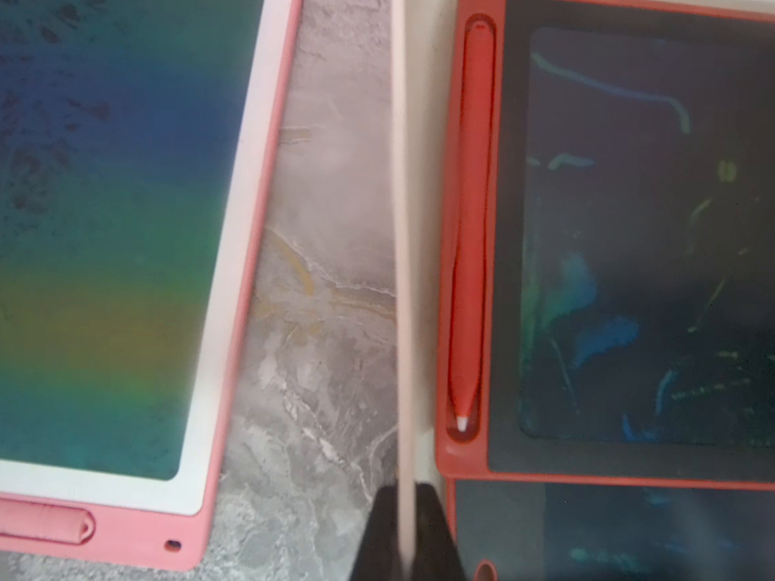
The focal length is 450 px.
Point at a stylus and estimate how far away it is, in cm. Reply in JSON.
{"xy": [477, 46], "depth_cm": 14.3}
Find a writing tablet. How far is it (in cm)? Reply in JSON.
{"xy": [751, 284], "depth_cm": 14.9}
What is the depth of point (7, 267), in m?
0.14
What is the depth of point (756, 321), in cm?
14.9
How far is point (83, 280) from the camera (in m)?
0.14
